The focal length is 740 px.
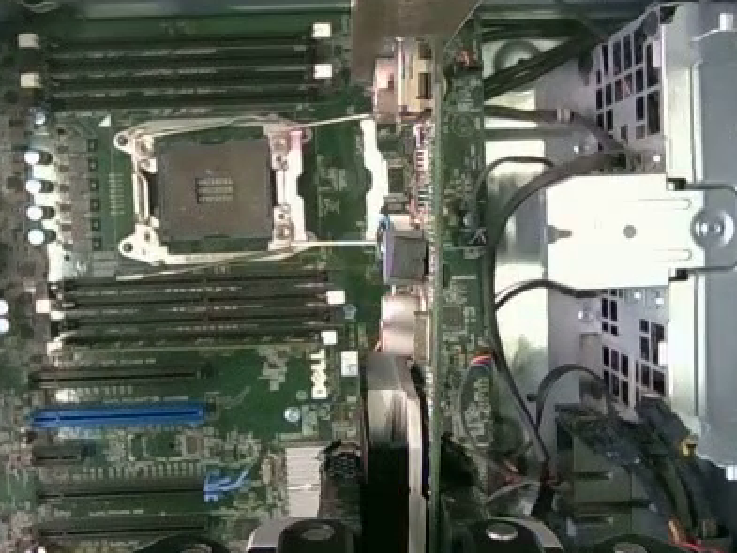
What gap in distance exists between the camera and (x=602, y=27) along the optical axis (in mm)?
378

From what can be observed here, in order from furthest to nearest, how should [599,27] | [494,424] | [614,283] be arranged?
1. [494,424]
2. [599,27]
3. [614,283]

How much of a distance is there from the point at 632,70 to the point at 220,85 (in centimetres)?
20.6

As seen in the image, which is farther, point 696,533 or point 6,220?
point 6,220

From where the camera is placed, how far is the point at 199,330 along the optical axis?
15.31 inches

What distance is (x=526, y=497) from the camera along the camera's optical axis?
0.393 metres

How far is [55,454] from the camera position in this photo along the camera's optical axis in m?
0.392

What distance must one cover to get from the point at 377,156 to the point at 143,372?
167mm

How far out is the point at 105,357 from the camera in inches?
15.32

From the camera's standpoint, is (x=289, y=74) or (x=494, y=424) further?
(x=494, y=424)

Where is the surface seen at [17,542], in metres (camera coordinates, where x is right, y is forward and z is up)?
(-0.187, 0.395, -0.142)

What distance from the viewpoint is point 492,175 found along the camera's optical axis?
39.9 centimetres

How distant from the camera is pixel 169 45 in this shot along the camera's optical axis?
37.8 cm

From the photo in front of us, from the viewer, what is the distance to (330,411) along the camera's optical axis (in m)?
0.396

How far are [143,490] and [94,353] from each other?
0.078 metres

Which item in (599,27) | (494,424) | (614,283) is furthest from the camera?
(494,424)

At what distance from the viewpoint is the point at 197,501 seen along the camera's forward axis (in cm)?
39.7

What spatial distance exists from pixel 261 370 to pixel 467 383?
0.362 feet

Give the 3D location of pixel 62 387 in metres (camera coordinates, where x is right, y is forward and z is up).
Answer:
(-0.160, 0.387, -0.058)

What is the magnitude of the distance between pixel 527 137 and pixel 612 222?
105 millimetres

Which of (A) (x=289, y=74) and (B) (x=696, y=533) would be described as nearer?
(B) (x=696, y=533)

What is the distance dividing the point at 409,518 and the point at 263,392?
269mm

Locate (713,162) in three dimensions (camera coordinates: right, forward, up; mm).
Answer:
(149, 315, 49)
